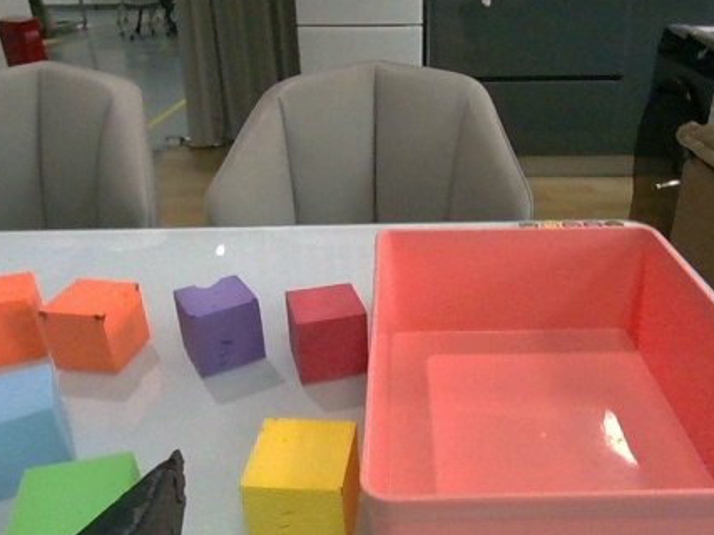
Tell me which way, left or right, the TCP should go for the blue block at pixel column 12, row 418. left
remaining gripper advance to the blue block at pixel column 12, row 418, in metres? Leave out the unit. 0.262
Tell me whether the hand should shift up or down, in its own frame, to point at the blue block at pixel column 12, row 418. down
